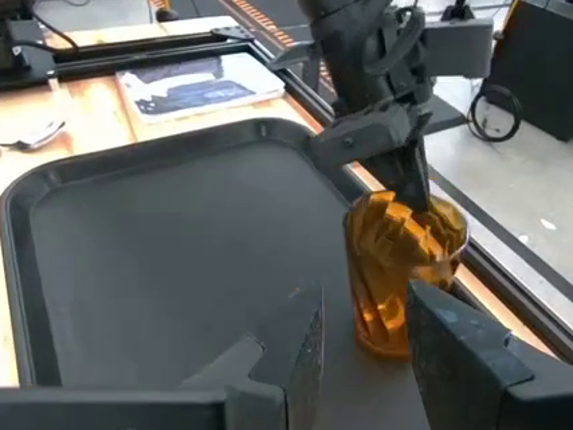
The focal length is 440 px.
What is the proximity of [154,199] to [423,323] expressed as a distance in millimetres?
451

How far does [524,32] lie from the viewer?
2.204 metres

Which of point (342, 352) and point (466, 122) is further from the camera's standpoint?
point (466, 122)

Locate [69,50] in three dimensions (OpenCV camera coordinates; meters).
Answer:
(-0.340, -0.259, 0.716)

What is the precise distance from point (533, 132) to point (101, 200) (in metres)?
2.549

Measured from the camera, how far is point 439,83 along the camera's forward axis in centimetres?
274.8

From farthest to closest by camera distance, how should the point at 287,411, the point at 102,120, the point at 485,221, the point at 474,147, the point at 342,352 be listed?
1. the point at 474,147
2. the point at 485,221
3. the point at 102,120
4. the point at 342,352
5. the point at 287,411

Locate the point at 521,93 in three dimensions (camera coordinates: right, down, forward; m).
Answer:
(1.341, -0.694, 2.349)

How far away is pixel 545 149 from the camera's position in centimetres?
225.5

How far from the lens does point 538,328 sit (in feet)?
1.240

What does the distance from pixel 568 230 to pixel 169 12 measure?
178.6 cm

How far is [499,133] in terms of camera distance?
231.9 centimetres

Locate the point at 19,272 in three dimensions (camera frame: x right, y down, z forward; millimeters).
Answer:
(-232, 50, 399)

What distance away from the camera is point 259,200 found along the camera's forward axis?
510mm

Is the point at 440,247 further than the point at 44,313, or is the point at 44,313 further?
the point at 44,313

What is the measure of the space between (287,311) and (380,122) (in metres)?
0.196

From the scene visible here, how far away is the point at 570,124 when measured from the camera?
2261 mm

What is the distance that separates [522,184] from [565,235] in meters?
0.348

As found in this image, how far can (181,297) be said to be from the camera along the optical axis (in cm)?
40.8

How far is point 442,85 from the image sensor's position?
2765mm

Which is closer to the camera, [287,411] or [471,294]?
[287,411]

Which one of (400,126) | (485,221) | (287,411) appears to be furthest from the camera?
(485,221)

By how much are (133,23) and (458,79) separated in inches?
90.09
